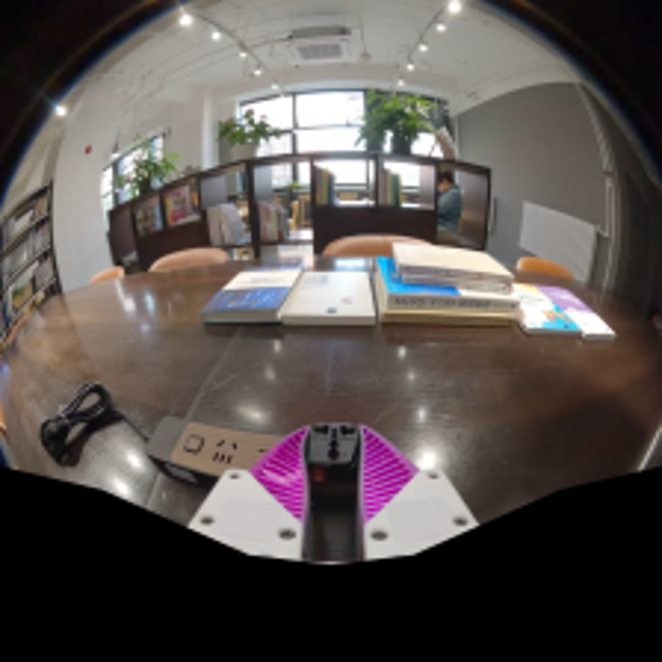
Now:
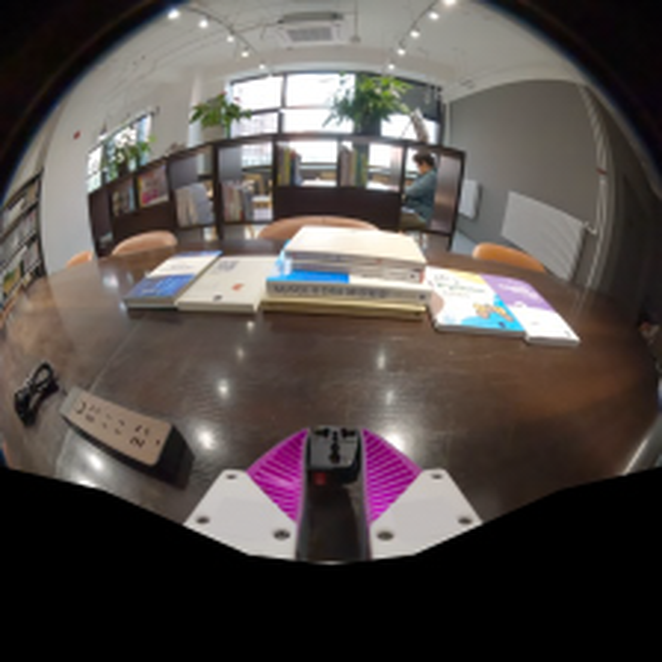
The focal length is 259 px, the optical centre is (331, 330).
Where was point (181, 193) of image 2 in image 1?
[213, 212]
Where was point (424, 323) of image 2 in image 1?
[513, 329]
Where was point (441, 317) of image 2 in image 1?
[528, 323]
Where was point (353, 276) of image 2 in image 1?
[460, 289]
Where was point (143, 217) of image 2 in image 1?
[171, 236]
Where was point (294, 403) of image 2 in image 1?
[459, 403]
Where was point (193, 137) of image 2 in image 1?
[208, 159]
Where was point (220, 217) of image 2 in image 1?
[256, 237]
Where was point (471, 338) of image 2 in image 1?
[550, 339]
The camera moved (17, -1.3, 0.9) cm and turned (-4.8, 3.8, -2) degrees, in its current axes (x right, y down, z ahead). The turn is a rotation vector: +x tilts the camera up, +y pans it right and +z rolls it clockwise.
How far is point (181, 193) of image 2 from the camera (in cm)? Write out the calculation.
Same point in image 1: (213, 212)
Lens distortion: too large to triangulate
Depth ≈ 142.3 cm
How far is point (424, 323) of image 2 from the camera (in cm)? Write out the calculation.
Same point in image 1: (513, 329)
Lens distortion: too large to triangulate
Depth ≈ 41.0 cm
